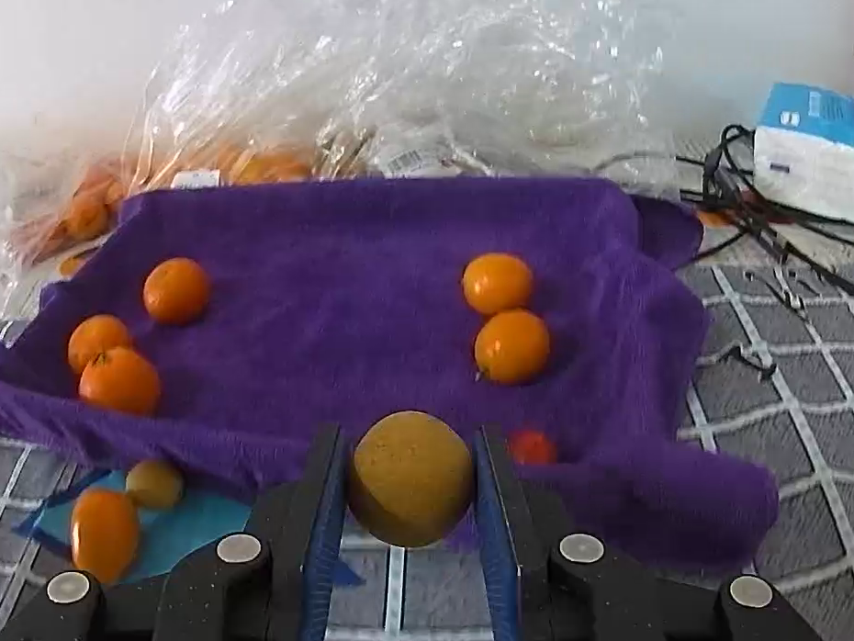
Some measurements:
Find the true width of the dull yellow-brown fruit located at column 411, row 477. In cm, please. Probably around 2.5cm.
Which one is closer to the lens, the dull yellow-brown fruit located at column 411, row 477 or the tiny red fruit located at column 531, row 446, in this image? The dull yellow-brown fruit is closer to the camera.
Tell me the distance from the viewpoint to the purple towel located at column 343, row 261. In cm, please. Its depth is about 34.4cm.
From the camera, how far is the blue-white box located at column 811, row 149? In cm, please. The depth is 30.3cm.
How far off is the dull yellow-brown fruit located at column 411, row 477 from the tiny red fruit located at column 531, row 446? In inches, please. The distance is about 4.1in.
